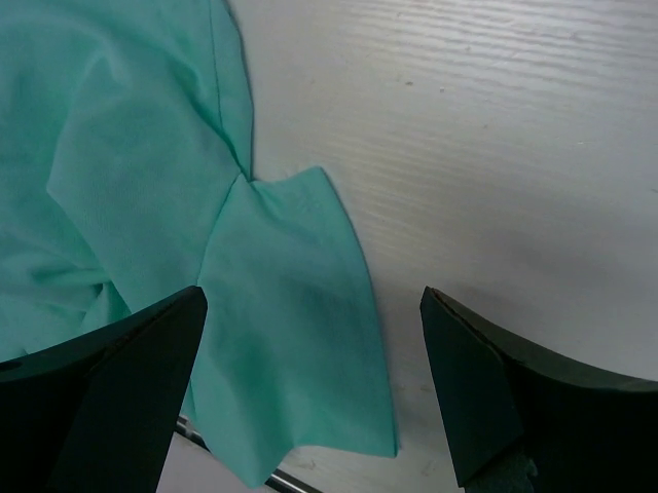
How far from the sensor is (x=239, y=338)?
8.59 inches

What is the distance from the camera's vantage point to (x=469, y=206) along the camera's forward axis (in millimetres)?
175

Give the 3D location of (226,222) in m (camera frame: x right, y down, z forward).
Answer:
(-0.052, -0.015, 0.203)

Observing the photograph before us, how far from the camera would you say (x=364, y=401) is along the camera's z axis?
221 millimetres

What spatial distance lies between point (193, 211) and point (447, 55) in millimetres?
137

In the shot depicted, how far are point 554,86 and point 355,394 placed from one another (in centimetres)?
17.4

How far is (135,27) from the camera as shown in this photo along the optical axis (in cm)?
19.3

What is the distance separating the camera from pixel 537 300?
17.6cm

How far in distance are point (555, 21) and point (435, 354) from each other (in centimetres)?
12.8

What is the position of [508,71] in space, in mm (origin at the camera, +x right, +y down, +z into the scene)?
(70, -71, 155)

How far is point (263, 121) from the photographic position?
0.197 metres

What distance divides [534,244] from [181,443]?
0.874 feet

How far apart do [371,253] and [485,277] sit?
0.054 m

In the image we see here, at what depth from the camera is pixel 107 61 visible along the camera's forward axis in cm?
19.1

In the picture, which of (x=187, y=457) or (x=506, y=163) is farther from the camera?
(x=187, y=457)

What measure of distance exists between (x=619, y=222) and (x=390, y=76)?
10.9 cm

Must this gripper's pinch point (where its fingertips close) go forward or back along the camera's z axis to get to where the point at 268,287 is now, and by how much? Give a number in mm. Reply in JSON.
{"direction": "forward", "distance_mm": 66}

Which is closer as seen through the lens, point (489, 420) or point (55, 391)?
point (55, 391)

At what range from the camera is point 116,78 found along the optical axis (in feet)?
0.619

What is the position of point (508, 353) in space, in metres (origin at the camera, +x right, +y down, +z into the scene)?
(0.039, 0.022, 0.086)

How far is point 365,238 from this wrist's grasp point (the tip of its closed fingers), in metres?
0.058

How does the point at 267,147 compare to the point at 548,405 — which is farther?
the point at 267,147

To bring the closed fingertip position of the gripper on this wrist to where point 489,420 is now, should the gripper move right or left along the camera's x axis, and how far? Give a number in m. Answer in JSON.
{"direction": "right", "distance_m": 0.042}

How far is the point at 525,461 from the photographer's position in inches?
2.88

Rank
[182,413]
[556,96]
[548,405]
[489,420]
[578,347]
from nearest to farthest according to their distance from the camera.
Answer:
[548,405]
[489,420]
[556,96]
[578,347]
[182,413]

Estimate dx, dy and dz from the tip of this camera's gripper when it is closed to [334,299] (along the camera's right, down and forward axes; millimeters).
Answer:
(9, 8, 60)

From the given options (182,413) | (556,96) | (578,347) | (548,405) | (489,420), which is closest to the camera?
(548,405)
